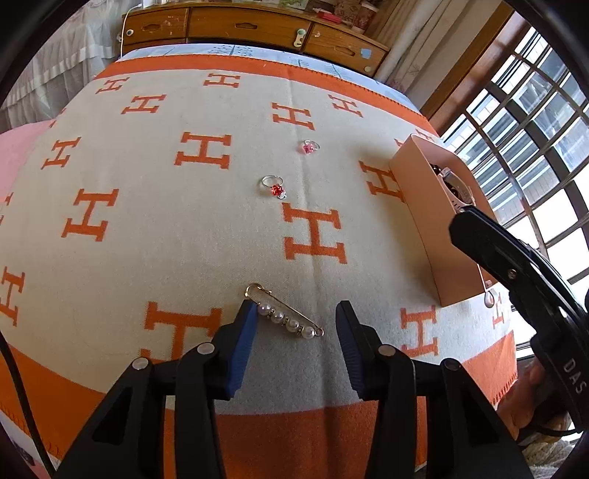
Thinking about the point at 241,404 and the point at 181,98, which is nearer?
the point at 241,404

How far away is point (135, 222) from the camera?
4.91 inches

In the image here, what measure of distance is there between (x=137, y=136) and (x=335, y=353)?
0.240 metres

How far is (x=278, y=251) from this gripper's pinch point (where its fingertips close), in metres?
0.039

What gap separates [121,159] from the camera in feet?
0.456

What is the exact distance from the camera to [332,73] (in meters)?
0.330

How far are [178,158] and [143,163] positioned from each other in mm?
31

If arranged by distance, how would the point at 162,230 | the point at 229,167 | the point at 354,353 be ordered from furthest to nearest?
the point at 229,167 > the point at 162,230 > the point at 354,353

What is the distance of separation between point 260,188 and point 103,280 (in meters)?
0.129

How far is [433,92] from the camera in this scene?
59.9 centimetres

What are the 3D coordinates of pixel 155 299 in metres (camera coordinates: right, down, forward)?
(-0.080, 0.028, 0.112)

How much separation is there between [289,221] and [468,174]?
0.872 feet

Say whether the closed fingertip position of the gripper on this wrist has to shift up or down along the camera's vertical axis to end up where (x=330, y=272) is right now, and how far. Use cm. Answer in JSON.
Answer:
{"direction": "up", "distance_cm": 2.0}

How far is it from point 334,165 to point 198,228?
0.444 feet

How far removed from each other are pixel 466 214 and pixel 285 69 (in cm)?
35.2

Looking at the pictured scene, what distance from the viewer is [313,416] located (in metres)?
0.109

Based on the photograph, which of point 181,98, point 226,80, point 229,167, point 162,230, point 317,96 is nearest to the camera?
point 162,230

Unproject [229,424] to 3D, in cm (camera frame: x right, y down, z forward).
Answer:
(-3.6, 9.7, 9.5)

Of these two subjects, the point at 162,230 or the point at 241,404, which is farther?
the point at 162,230

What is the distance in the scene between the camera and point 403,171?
210 mm

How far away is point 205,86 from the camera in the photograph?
0.681 ft

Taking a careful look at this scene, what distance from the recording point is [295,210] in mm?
164

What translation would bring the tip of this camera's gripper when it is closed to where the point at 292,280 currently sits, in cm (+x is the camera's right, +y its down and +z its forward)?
(0.0, -1.6, 1.1)

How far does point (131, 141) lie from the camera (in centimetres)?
14.9

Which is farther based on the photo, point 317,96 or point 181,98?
point 317,96

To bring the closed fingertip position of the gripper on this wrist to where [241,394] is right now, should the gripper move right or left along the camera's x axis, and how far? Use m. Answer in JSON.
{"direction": "left", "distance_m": 0.028}

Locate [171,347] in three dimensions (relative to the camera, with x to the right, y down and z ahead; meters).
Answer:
(-0.067, 0.054, 0.104)
